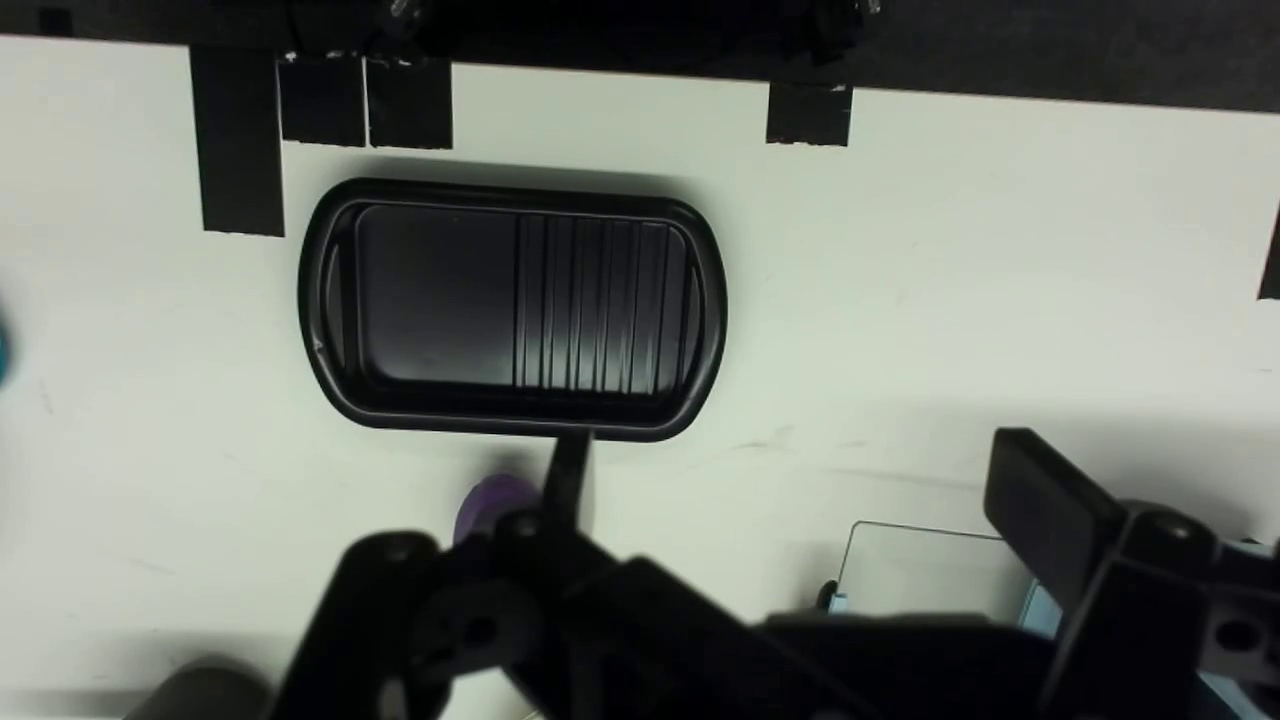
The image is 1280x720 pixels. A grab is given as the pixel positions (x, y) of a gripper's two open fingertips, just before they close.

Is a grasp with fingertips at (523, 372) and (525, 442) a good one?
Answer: Yes

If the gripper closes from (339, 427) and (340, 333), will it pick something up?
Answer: No

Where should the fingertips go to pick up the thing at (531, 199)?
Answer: [[516, 440], [518, 374]]

